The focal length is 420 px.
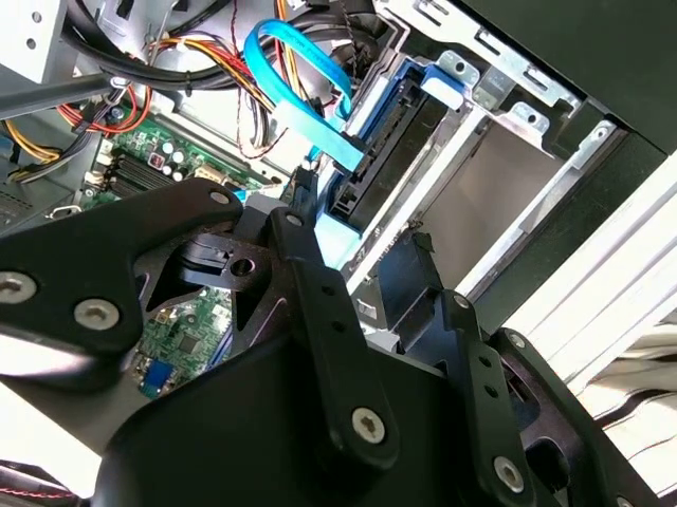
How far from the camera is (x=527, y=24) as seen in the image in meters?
0.14

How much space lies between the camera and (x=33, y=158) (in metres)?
0.33

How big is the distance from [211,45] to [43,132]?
17.9 cm

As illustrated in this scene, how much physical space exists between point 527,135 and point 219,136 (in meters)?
0.23

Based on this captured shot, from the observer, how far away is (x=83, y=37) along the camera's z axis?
202 mm

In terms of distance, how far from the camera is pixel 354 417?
0.06 metres

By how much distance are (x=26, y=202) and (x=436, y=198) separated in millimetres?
313

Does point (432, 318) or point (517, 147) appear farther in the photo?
point (517, 147)

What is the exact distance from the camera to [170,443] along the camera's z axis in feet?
0.18

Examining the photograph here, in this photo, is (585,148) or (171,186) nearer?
(171,186)

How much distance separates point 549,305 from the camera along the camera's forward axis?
15.35 inches

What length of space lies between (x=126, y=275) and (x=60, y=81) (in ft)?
0.73

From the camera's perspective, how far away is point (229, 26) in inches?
11.30

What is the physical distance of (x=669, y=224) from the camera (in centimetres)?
34.6

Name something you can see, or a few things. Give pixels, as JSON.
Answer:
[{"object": "data cable", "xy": [300, 73]}]

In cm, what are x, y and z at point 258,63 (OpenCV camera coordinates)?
(-2.8, -6.7, 14.9)

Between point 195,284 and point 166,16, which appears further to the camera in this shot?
point 166,16

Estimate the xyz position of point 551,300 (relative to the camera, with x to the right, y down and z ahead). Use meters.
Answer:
(0.200, 0.046, 0.387)
